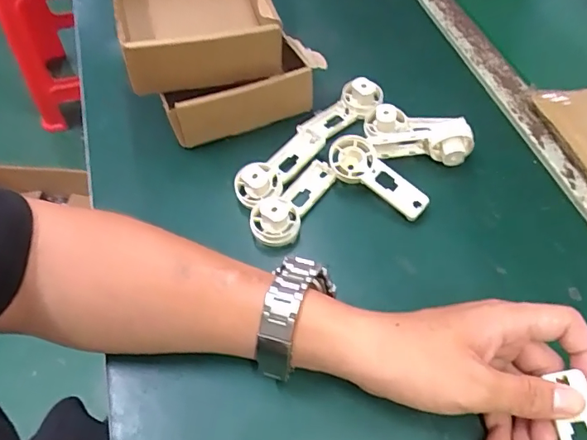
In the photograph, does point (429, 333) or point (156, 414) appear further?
point (156, 414)

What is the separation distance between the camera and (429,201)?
1.310 feet

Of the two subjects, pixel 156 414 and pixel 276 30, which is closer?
pixel 156 414

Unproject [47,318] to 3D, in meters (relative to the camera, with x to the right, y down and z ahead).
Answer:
(-0.161, 0.064, 0.322)

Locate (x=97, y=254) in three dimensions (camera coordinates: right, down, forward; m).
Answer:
(-0.126, 0.022, 0.315)

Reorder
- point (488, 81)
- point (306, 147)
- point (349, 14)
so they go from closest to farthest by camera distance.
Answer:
point (306, 147) < point (488, 81) < point (349, 14)

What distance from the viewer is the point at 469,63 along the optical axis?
509 mm

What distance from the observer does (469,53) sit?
531 mm

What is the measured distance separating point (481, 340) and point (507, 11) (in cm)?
94.8

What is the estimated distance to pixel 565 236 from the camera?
392 mm

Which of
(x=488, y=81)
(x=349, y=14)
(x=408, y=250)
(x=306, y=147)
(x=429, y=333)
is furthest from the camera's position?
(x=349, y=14)

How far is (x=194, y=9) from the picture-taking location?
0.493 m

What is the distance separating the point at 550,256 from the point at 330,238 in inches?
6.98

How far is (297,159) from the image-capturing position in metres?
0.431

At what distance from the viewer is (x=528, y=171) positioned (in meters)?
0.431

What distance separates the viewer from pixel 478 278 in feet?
1.221

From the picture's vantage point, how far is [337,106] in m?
0.472

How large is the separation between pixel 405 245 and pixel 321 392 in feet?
0.451

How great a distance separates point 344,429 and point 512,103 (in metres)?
0.357

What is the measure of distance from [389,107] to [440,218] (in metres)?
0.114

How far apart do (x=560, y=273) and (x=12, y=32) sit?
1.340m

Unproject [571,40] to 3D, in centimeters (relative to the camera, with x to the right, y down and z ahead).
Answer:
(66.1, -42.8, 111.8)
